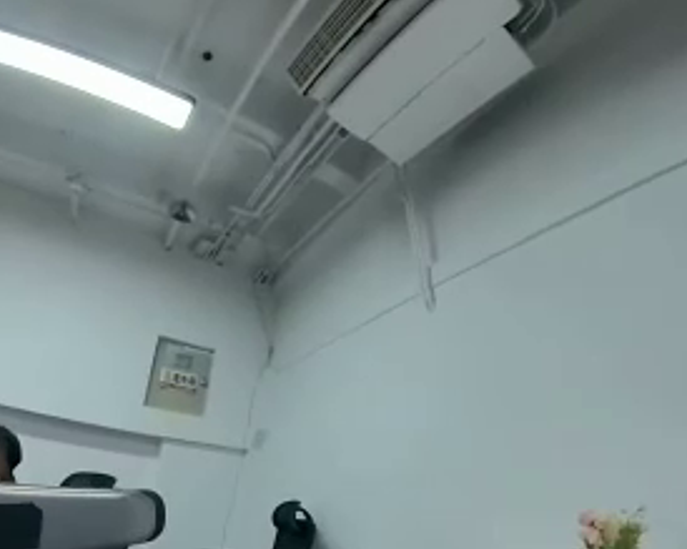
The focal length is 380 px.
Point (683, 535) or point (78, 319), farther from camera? point (78, 319)
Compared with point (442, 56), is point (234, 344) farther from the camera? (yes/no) yes
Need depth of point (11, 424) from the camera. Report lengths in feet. 6.2 feet
